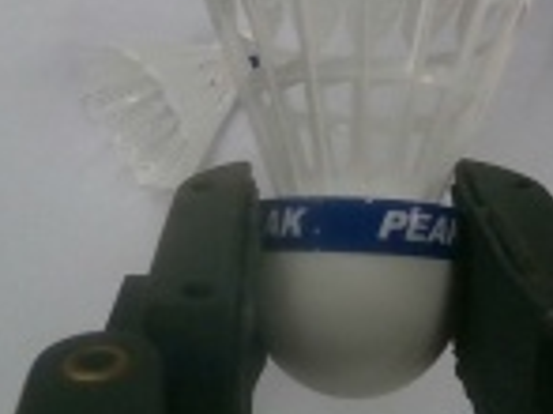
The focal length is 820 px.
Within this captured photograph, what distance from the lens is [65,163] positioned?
339 mm

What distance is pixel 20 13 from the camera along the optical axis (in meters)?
0.345

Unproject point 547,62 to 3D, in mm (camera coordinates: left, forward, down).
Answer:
(-140, 419, -75)

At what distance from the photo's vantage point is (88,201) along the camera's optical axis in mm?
338

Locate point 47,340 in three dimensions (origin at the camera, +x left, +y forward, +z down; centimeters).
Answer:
(9.0, 32.3, 5.2)

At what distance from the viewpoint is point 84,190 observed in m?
0.339

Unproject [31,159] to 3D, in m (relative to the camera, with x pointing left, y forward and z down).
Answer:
(0.100, 0.335, -0.020)

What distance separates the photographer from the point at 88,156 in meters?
0.342

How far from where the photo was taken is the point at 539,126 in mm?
411

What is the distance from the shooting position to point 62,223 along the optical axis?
334 mm

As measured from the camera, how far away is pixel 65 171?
338 millimetres

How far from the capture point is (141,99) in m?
0.354
